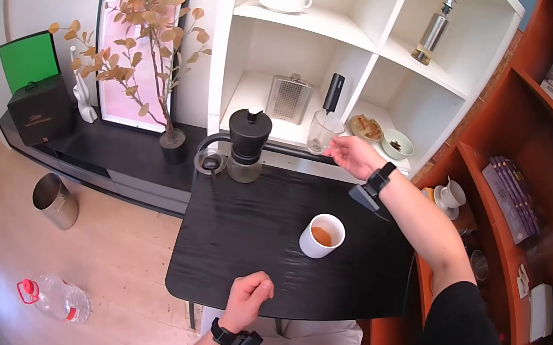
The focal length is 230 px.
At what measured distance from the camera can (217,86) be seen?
55.8 centimetres

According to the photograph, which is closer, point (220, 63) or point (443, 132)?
point (220, 63)

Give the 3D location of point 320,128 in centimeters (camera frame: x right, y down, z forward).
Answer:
(10.9, -10.9, 55.7)

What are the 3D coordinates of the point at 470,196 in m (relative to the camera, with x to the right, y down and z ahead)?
(0.691, 0.102, 0.600)

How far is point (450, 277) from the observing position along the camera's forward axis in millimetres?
249

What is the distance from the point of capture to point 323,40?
0.71 metres

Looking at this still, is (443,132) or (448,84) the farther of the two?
(443,132)

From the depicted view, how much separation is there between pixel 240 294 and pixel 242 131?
316mm

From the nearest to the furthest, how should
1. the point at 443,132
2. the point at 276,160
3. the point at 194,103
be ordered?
1. the point at 443,132
2. the point at 194,103
3. the point at 276,160

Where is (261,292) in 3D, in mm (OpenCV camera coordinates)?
(-27, 199, 340)

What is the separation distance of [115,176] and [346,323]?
3.644 feet

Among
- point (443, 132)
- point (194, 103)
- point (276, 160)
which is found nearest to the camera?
point (443, 132)

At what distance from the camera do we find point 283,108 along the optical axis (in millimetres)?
695

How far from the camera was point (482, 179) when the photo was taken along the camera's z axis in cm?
43.4

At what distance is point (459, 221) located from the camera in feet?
1.98

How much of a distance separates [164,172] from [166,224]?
0.34m

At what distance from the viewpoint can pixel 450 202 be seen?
586 millimetres

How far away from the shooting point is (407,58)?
0.48 m

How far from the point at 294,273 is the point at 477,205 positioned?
2.399 feet

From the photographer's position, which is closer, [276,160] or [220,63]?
[220,63]

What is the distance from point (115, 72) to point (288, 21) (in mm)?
586

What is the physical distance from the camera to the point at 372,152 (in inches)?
16.69

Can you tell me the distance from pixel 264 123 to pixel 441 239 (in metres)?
0.41
